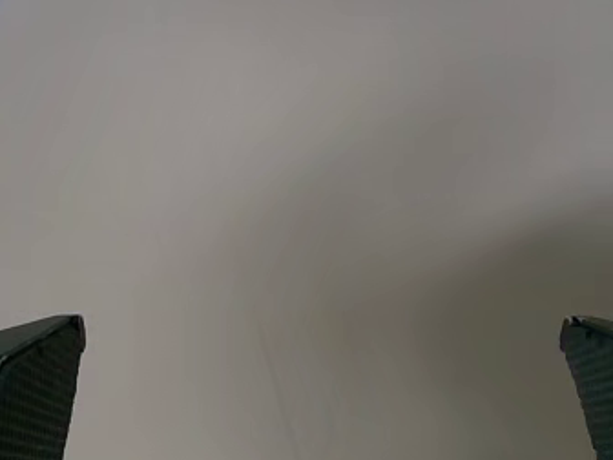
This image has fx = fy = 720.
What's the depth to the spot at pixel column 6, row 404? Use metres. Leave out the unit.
0.069
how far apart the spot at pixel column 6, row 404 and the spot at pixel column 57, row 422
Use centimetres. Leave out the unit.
2.0
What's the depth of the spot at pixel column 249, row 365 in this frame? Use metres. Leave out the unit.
0.344
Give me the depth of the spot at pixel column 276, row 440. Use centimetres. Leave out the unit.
32.6
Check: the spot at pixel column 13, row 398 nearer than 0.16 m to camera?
yes
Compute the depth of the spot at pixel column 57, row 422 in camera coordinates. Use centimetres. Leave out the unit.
8.8
